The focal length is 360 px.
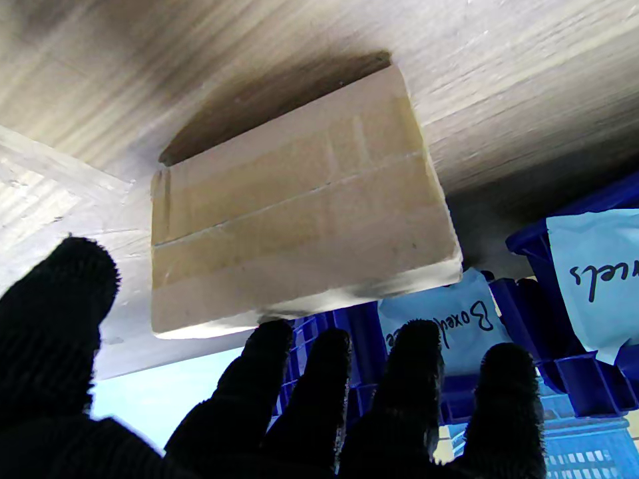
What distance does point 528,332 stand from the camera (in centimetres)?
27.9

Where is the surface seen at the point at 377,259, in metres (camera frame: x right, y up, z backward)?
(0.017, -0.006, -0.109)

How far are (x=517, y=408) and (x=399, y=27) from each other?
0.437ft

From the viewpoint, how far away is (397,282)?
0.368ft

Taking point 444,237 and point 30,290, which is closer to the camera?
point 30,290

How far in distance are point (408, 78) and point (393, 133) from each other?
1.96 inches

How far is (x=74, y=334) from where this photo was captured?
0.205 ft

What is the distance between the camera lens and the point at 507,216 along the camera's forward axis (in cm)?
28.5

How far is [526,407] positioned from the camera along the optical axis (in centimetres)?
11.2

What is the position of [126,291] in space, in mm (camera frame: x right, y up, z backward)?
(-178, -48, -326)

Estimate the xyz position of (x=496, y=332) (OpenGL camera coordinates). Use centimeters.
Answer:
(16.5, -8.8, -34.6)

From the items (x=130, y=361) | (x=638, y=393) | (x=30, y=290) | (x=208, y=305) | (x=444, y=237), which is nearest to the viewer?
(x=30, y=290)

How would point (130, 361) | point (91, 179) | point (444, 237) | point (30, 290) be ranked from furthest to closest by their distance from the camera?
1. point (130, 361)
2. point (91, 179)
3. point (444, 237)
4. point (30, 290)

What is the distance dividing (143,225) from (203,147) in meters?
0.086

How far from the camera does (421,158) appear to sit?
0.114m

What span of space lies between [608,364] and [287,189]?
0.245 meters

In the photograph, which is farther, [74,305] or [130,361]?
[130,361]

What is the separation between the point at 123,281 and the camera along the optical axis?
0.306 meters

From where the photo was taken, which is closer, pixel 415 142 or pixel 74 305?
pixel 74 305

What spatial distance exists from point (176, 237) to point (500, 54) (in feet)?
0.490

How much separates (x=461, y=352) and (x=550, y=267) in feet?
0.351

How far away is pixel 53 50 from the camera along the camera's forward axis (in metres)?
0.122

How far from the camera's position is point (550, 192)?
10.24 inches
